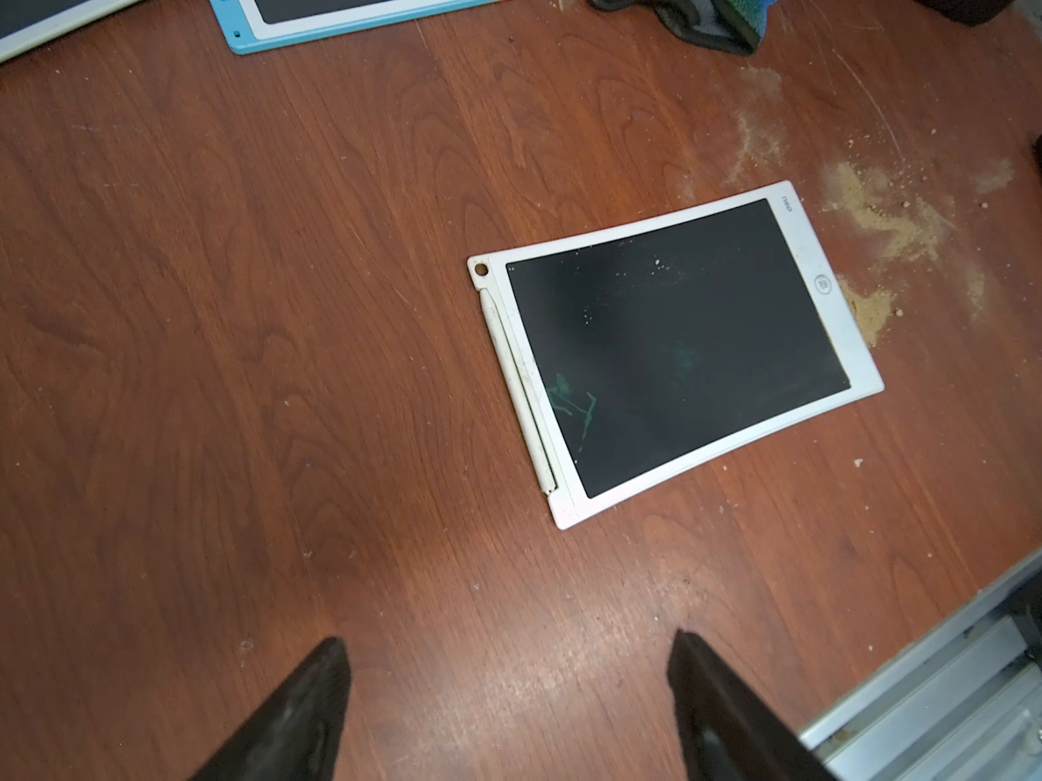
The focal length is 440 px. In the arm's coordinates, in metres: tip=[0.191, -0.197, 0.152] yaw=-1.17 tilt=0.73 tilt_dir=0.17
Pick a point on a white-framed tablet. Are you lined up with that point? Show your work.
White-framed tablet: at (676, 352)
Going straight down, the gripper lands at: (460, 573)
Offset right in the picture ~ 0.133 m
Offset up in the picture ~ 0.121 m
Picture right, in the arm's axes = (cos(yaw), sin(yaw)) = (cos(-1.17), sin(-1.17)) = (0.390, -0.921)
Picture up, in the arm's axes = (-sin(yaw), cos(yaw)) = (0.921, 0.390)
Move = offset right * picture right + offset up * picture up = 0.133 * (0.390, -0.921) + 0.121 * (0.921, 0.390) = (0.163, -0.075) m
Goal = tip + move = (0.191, -0.197) + (0.163, -0.075) = (0.354, -0.272) m
Distance to move = sqrt(0.163**2 + (-0.075)**2) = 0.179 m
Lined up (within 0.02 m)? 0.179 >= 0.02, so no
